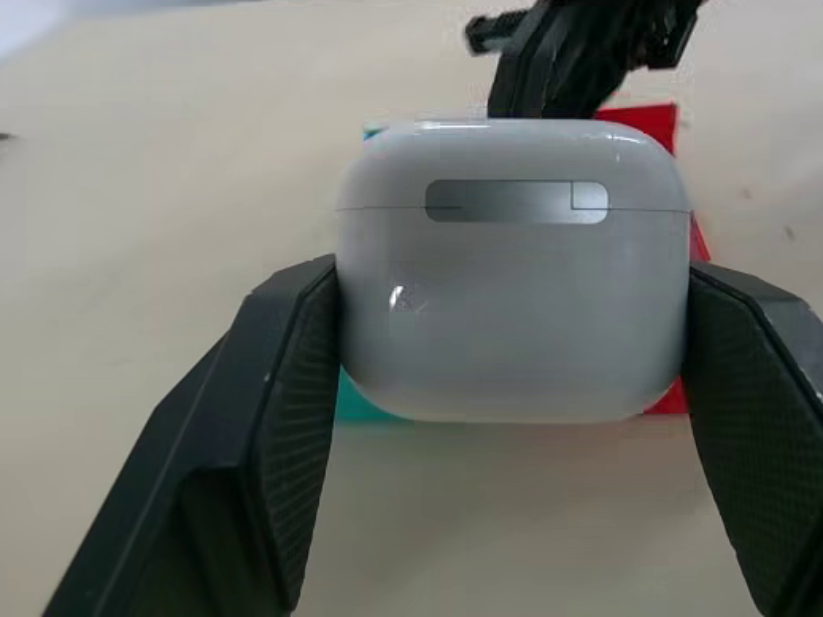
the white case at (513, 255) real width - 5.1 cm
